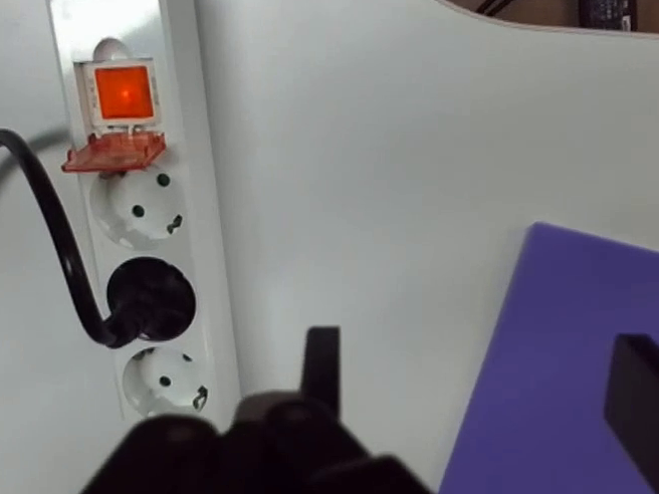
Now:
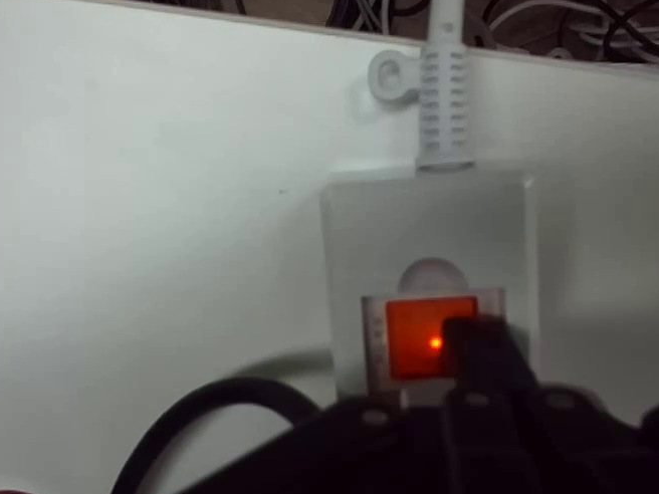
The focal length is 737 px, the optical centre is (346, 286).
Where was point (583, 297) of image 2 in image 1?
[216, 80]
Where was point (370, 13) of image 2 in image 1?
out of view
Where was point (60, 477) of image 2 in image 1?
out of view
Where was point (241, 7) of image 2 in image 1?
out of view
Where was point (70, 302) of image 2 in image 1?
out of view
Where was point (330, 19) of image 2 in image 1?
out of view
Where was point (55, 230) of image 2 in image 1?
out of view
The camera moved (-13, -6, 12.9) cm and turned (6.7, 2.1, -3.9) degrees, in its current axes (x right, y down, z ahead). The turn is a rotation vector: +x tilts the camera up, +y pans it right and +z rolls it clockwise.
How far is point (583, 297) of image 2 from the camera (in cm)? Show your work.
Same point in image 1: (216, 80)
Lens distortion: small
With the camera's turn undone = (216, 80) rotated by (-6.7, -2.1, 3.9) degrees = (203, 160)
Disparity in x = 203 − 583 = -380 px
Pixels from centre = 203 − 346 = -143 px
Depth = (focal length × move right − pixels from centre × move ahead) / disparity = (737 × (-13) − (-143) × 12.9) / (-380) = (-9581 − (-1844.7)) / (-380) = -7736.3 / (-380) = 20.4 cm
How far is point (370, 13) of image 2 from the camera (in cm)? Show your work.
Same point in image 1: out of view, so can't triangulate
Depth ≈ 88.5 cm
